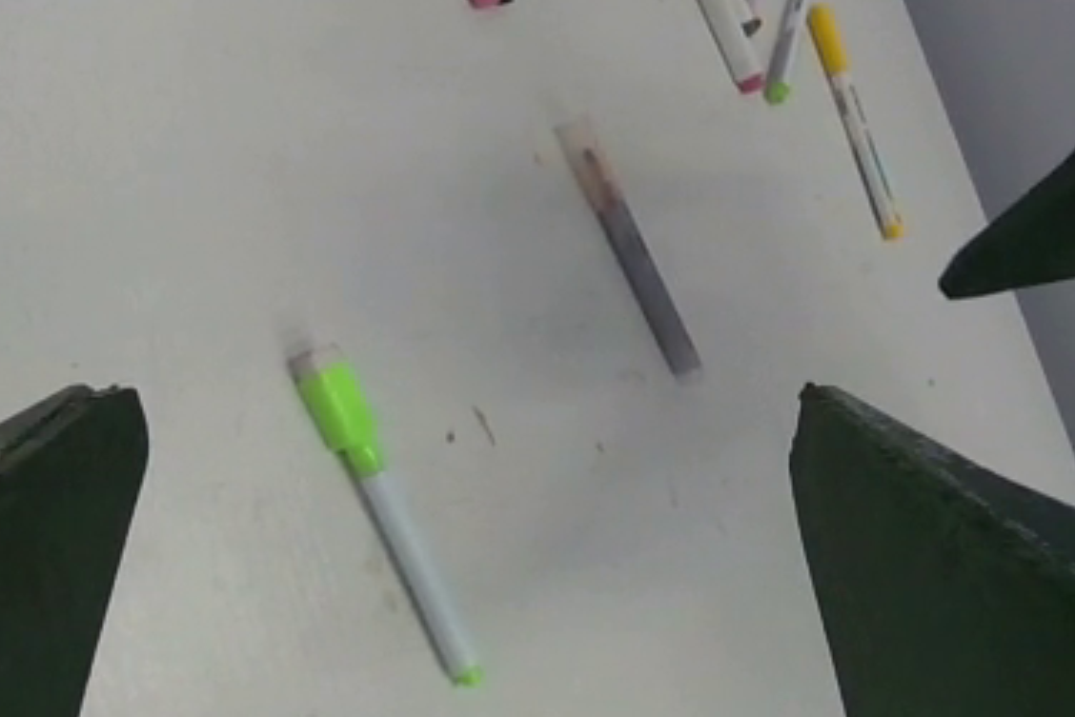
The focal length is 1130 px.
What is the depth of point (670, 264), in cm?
48.4
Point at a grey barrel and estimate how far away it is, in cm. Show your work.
Pixel: (630, 252)
Endpoints: (569, 123), (688, 373)
Apparent size = √((688 − 569)² + (373 − 123)²) = 277 px
True size ≈ 11.4 cm
Distance from the camera = focal length × true size ÷ apparent size = 1130 × 11.4 ÷ 277 = 46.5 cm
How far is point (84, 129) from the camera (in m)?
0.321
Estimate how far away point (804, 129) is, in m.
0.601
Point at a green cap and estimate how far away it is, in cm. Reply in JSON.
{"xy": [335, 409], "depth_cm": 33.4}
